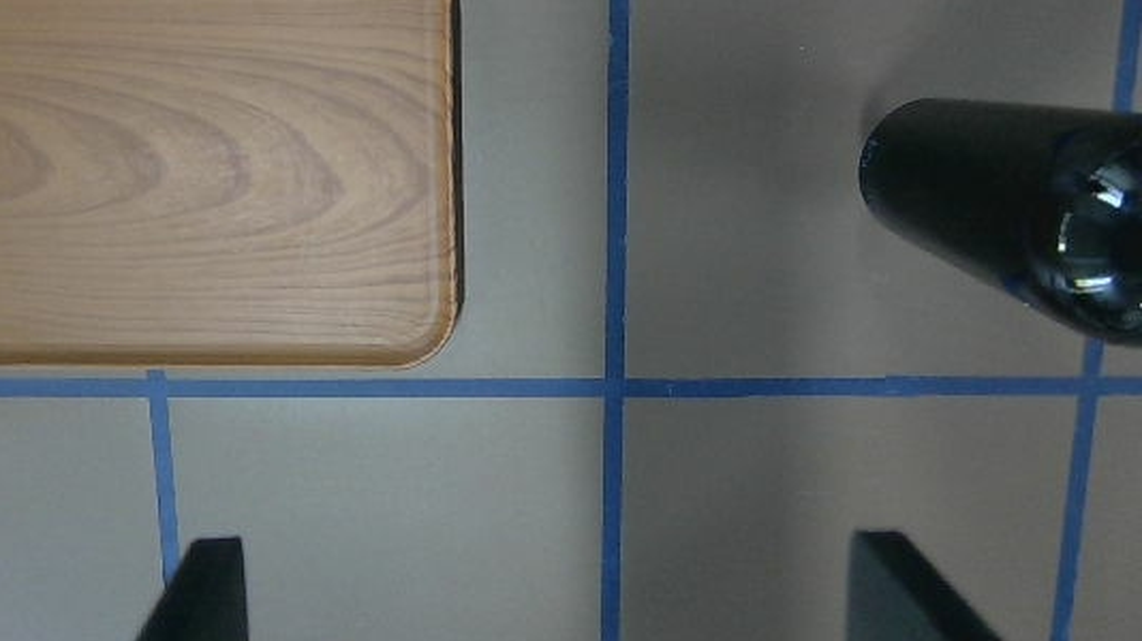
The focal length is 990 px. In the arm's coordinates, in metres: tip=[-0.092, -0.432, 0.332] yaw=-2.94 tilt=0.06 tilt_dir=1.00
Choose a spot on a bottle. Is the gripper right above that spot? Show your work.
Bottle: at (1021, 191)
Spot straight below the gripper: (520, 211)
Offset right in the image ≈ 0.169 m
Offset up in the image ≈ 0.031 m
Image right, in the arm's axes = (cos(yaw), sin(yaw)) = (cos(-2.94), sin(-2.94)) = (-0.980, -0.200)
Image up, in the arm's axes = (-sin(yaw), cos(yaw)) = (0.200, -0.980)
Move = offset right * image right + offset up * image up = 0.169 * (-0.980, -0.200) + 0.031 * (0.200, -0.980) = (-0.159, -0.064) m
New position = tip + move = (-0.092, -0.432) + (-0.159, -0.064) = (-0.251, -0.496) m
Distance to move = sqrt((-0.159)^2 + (-0.064)^2) = 0.171 m
Lined up (within 0.02 m)? 0.171 >= 0.02, so no
